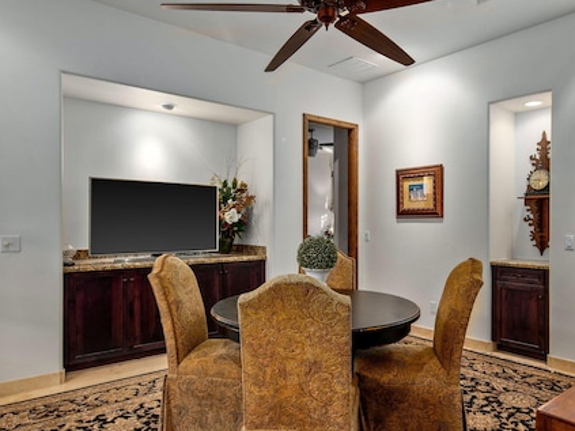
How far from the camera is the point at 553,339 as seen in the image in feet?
11.6

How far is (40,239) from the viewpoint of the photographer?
3442mm

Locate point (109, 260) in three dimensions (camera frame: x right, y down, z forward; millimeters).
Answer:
(-1687, 433, 4257)

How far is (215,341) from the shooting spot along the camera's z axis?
270 cm

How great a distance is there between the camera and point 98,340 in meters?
3.82

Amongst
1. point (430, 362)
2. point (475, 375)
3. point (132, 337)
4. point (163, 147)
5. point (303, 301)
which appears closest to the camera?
point (303, 301)

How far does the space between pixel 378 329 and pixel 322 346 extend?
52 cm

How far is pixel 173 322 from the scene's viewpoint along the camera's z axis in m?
2.42

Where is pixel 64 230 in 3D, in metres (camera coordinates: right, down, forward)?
(-2.12, 0.15, 4.31)

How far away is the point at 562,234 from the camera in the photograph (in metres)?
3.51

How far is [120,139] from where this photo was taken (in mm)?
4632

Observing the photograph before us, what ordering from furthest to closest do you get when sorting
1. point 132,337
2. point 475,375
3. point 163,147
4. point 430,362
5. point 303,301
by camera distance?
point 163,147, point 132,337, point 475,375, point 430,362, point 303,301

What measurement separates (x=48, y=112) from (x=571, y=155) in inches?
167

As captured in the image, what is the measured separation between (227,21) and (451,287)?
3.03 meters

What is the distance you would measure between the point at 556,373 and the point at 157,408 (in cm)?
316

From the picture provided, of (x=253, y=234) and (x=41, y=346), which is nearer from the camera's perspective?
(x=41, y=346)

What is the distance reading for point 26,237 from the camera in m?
3.39

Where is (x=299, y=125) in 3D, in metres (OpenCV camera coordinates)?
(0.16, -1.02, 4.92)

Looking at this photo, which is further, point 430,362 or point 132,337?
point 132,337

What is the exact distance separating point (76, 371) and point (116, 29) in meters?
2.91

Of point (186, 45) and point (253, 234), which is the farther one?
point (253, 234)

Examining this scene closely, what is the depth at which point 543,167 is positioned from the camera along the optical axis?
4.01 meters

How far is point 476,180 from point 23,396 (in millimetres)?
4264
